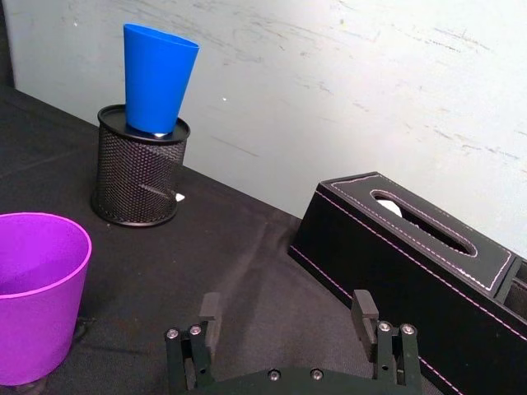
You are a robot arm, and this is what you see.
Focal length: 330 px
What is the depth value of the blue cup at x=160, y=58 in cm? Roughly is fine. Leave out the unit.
26
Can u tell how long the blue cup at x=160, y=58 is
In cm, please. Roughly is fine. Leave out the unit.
9
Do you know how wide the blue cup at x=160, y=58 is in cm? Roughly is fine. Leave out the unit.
5
